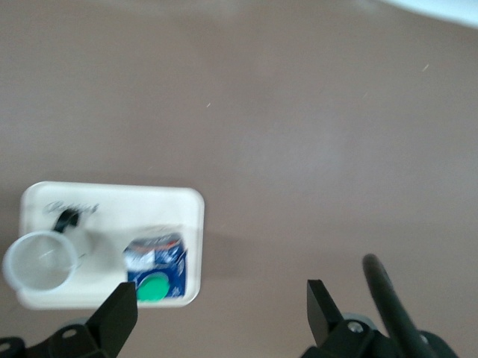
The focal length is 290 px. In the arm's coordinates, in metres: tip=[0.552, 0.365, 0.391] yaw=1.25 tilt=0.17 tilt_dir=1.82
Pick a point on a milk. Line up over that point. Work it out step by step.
Milk: at (156, 268)
Going straight down, the gripper lands at: (204, 206)
Gap right in the image: about -0.062 m
Gap up in the image: about -0.047 m
Image right, in the arm's axes = (cos(yaw), sin(yaw)) = (cos(1.25), sin(1.25)) = (0.315, 0.949)
Image up, in the arm's axes = (-sin(yaw), cos(yaw)) = (-0.949, 0.315)
Move = gap right * image right + gap up * image up = -0.062 * (0.315, 0.949) + (-0.047) * (-0.949, 0.315) = (0.025, -0.074) m
Goal = tip + move = (0.552, 0.365) + (0.025, -0.074) = (0.577, 0.291) m
Distance to move = sqrt(0.025^2 + (-0.074)^2) = 0.078 m
Already lined up (within 0.02 m)? 0.078 >= 0.02, so no
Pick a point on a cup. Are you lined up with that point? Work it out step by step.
Cup: at (40, 260)
Going straight down, the gripper lands at: (204, 206)
Gap right in the image: about -0.267 m
Gap up in the image: about -0.073 m
Image right, in the arm's axes = (cos(yaw), sin(yaw)) = (cos(1.25), sin(1.25)) = (0.315, 0.949)
Image up, in the arm's axes = (-sin(yaw), cos(yaw)) = (-0.949, 0.315)
Move = gap right * image right + gap up * image up = -0.267 * (0.315, 0.949) + (-0.073) * (-0.949, 0.315) = (-0.015, -0.276) m
Goal = tip + move = (0.552, 0.365) + (-0.015, -0.276) = (0.537, 0.089) m
Distance to move = sqrt((-0.015)^2 + (-0.276)^2) = 0.276 m
Lined up (within 0.02 m)? 0.276 >= 0.02, so no
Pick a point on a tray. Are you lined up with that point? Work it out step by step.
Tray: at (111, 198)
Going straight down, the gripper lands at: (204, 206)
Gap right in the image: about -0.166 m
Gap up in the image: about 0.023 m
Image right, in the arm's axes = (cos(yaw), sin(yaw)) = (cos(1.25), sin(1.25)) = (0.315, 0.949)
Image up, in the arm's axes = (-sin(yaw), cos(yaw)) = (-0.949, 0.315)
Move = gap right * image right + gap up * image up = -0.166 * (0.315, 0.949) + 0.023 * (-0.949, 0.315) = (-0.074, -0.150) m
Goal = tip + move = (0.552, 0.365) + (-0.074, -0.150) = (0.478, 0.215) m
Distance to move = sqrt((-0.074)^2 + (-0.150)^2) = 0.167 m
Lined up (within 0.02 m)? 0.167 >= 0.02, so no
